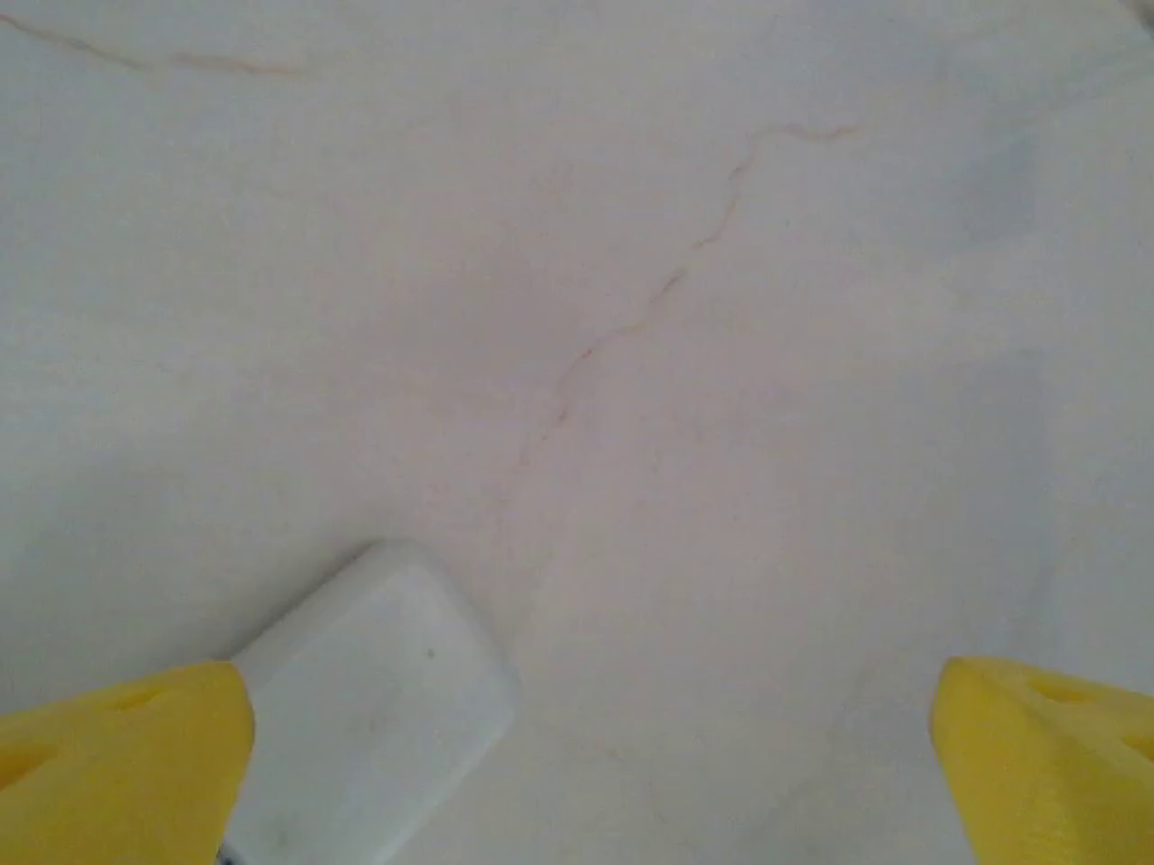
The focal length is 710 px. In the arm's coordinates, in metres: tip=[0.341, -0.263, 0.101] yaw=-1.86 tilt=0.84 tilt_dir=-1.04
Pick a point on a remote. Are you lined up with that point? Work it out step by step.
Remote: pixel (370, 703)
Going straight down, the gripper lands at: (373, 627)
Error right in the image: about -0.001 m
Error up in the image: about -0.016 m
Image right, in the arm's axes = (cos(yaw), sin(yaw)) = (cos(-1.86), sin(-1.86)) = (-0.285, -0.958)
Image up, in the arm's axes = (-sin(yaw), cos(yaw)) = (0.958, -0.285)
Move = error right * image right + error up * image up = -0.001 * (-0.285, -0.958) + (-0.016) * (0.958, -0.285) = (-0.015, 0.006) m
Goal = tip + move = (0.341, -0.263) + (-0.015, 0.006) = (0.326, -0.257) m
Distance to move = sqrt((-0.015)^2 + 0.006^2) = 0.016 m
Lined up (within 0.02 m)? 0.016 < 0.02, so yes
